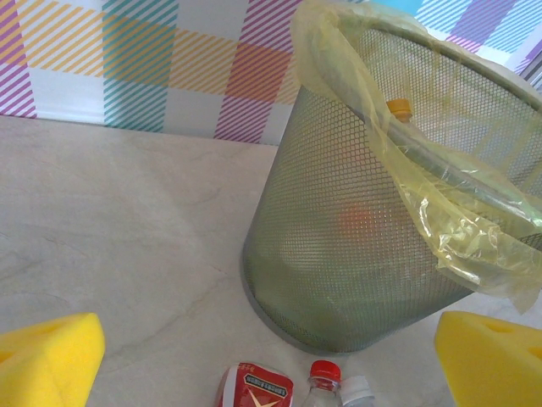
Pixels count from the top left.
Could you estimate how far point 200,253 is from the camera? Reply in plain English.
Answer:
Its depth is about 416mm.
What's the camera depth reading for point 305,30? Reply in plain English.
Answer:
242mm or so.
Work out how far point 370,298 is from the camera's viewpoint. Reply in plain English.
Answer:
Its depth is about 272mm.
Please identify which of point 120,155 and point 344,25 is nearest the camera. Reply in plain English.
Answer:
It's point 344,25.
